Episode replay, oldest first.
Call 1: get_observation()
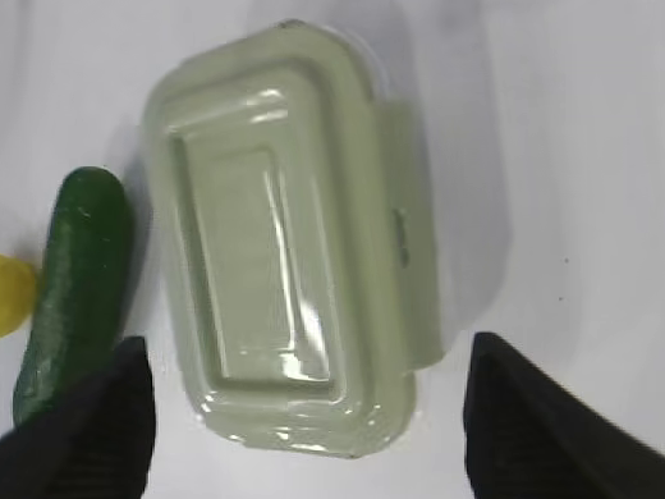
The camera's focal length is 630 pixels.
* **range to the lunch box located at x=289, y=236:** 21.7 centimeters
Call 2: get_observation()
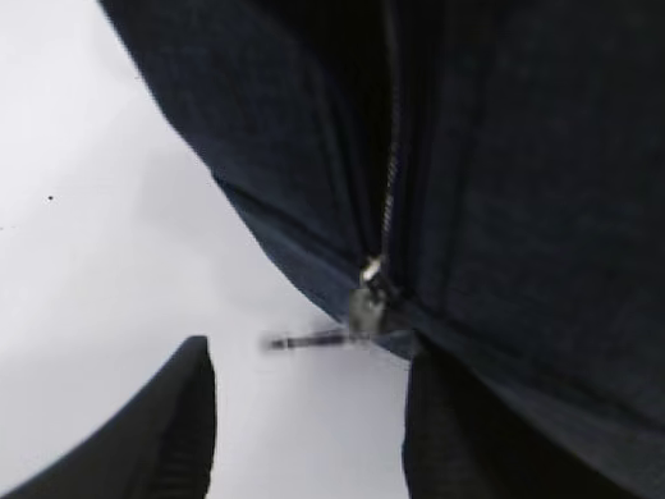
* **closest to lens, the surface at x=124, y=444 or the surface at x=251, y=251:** The surface at x=124, y=444
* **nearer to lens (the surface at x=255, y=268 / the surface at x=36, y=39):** The surface at x=255, y=268
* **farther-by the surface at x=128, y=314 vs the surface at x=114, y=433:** 15.5 centimeters
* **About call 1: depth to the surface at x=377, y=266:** 20.3 centimeters
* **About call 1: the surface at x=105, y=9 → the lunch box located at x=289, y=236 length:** 20.5 centimeters
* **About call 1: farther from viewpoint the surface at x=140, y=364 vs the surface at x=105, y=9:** The surface at x=105, y=9
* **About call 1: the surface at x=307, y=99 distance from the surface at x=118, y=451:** 13.4 centimeters
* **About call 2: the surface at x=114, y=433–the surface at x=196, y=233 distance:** 16.4 centimeters
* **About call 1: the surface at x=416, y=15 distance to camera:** 24.1 centimeters
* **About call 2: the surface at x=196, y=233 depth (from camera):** 24.2 centimeters
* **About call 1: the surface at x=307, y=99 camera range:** 20.3 centimeters
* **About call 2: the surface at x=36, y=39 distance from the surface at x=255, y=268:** 18.2 centimeters
